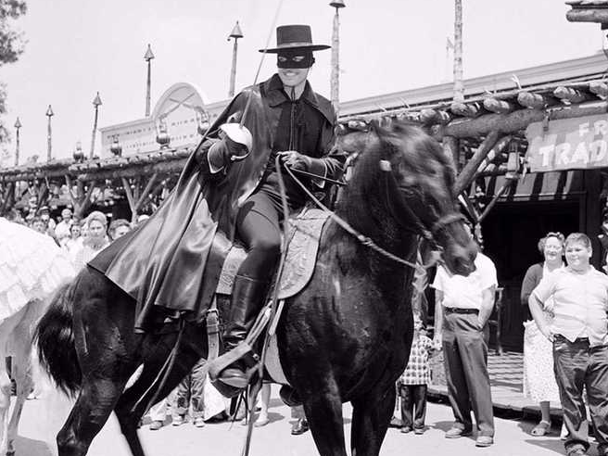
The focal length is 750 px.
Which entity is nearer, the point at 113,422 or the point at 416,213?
the point at 416,213

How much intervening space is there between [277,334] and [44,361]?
1.82 meters

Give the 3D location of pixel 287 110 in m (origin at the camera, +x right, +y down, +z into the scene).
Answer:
(-0.09, -0.67, 4.32)

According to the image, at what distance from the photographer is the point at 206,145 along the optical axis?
14.2 feet

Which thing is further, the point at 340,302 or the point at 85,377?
the point at 85,377

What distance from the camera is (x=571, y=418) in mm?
6566

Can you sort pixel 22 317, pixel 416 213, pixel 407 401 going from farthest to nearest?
1. pixel 407 401
2. pixel 22 317
3. pixel 416 213

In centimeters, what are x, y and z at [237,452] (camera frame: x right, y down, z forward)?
(-57, 193, 646)

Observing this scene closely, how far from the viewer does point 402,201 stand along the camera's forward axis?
354 cm

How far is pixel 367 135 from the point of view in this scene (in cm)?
389

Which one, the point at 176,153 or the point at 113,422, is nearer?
the point at 113,422

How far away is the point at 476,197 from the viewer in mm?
15138

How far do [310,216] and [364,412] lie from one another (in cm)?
110

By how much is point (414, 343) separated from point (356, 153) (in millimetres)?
4162

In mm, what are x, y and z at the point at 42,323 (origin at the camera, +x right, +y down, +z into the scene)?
(-1667, 611, 4794)

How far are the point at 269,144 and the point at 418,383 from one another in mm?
4114

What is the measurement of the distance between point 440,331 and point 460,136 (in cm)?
294

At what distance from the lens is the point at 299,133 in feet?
14.3

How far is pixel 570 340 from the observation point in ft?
21.5

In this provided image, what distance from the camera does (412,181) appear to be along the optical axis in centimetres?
350

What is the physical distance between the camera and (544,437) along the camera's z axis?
731 cm

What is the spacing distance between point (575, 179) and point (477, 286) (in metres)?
6.62

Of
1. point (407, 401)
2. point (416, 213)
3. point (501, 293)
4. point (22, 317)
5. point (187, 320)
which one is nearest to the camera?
point (416, 213)
